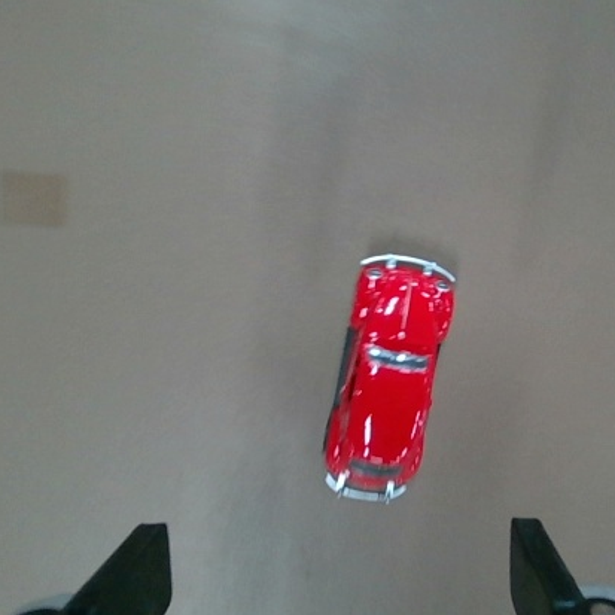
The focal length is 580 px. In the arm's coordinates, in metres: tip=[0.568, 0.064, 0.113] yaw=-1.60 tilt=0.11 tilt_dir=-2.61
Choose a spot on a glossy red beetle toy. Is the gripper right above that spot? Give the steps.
Glossy red beetle toy: pixel (402, 307)
Spot straight below the gripper: (344, 418)
Gap right in the picture ≈ 0.027 m
Gap up in the picture ≈ 0.050 m
Picture right, in the arm's axes = (cos(yaw), sin(yaw)) = (cos(-1.60), sin(-1.60)) = (-0.029, -1.000)
Picture up, in the arm's axes = (-sin(yaw), cos(yaw)) = (1.000, -0.029)
Move = gap right × picture right + gap up × picture up = 0.027 × (-0.029, -1.000) + 0.050 × (1.000, -0.029) = (0.049, -0.028) m
New position = tip + move = (0.568, 0.064) + (0.049, -0.028) = (0.617, 0.036) m
Distance to move = √(0.049² + (-0.028)²) = 0.056 m
Lined up (within 0.02 m)? 0.056 ≥ 0.02, so no
